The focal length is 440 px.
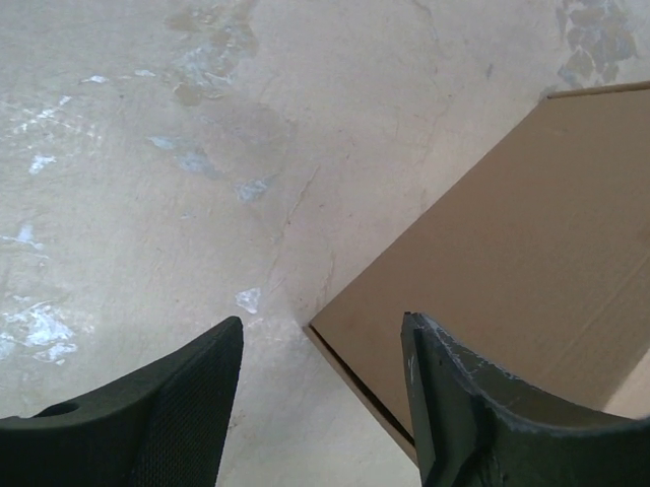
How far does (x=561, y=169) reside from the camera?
0.253 m

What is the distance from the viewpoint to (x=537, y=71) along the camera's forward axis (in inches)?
12.80

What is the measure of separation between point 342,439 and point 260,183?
203 millimetres

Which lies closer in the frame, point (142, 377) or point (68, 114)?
point (142, 377)

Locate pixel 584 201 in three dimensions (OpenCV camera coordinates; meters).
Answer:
(0.137, -0.022, 0.221)

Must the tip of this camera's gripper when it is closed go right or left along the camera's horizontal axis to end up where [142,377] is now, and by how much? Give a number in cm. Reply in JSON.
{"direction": "left", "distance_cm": 3.9}

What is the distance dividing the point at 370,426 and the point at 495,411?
0.956ft

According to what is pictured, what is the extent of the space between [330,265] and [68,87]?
0.177 m

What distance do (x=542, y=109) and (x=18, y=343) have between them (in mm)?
375

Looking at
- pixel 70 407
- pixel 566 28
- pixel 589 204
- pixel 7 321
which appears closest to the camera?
pixel 70 407

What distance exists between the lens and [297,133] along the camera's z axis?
0.271 metres

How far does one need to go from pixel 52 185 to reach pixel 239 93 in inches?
4.31

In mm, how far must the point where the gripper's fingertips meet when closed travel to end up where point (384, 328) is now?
106

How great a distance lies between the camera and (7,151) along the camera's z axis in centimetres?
22.4

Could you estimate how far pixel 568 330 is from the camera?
17.3 centimetres

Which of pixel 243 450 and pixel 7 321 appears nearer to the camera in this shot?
pixel 7 321

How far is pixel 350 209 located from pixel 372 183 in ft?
0.076

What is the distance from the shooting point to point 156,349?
0.269m

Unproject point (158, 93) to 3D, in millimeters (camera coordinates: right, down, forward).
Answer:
(-89, -81, 241)

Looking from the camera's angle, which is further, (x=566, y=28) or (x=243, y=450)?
(x=566, y=28)

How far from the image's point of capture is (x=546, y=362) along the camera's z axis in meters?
0.169

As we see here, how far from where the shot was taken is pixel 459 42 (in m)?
0.297

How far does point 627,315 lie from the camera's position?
0.162 metres

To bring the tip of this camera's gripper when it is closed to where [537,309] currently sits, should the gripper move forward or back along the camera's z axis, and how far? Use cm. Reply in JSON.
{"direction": "forward", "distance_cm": 4.1}

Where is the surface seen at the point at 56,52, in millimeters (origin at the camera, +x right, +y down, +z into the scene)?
(-132, -94, 222)

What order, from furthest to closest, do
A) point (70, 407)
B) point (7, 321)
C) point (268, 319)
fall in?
point (268, 319)
point (7, 321)
point (70, 407)

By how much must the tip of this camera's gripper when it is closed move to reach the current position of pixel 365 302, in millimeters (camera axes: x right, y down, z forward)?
(24, 12, 128)
